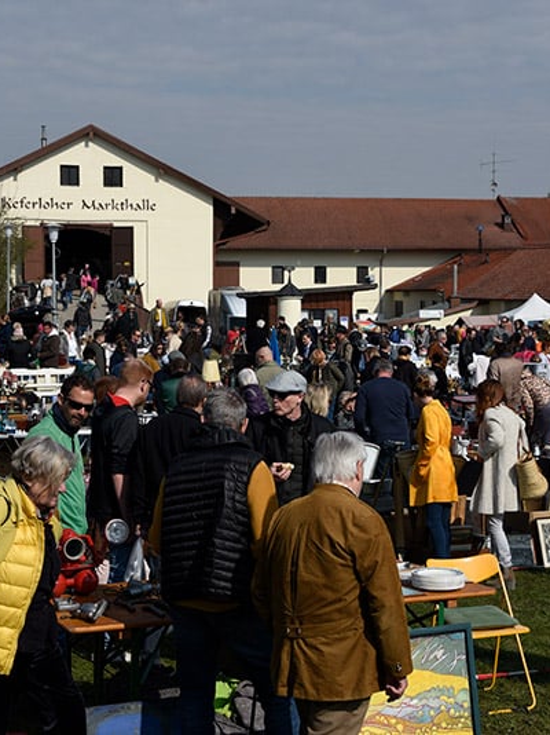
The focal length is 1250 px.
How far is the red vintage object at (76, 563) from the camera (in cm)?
625.4
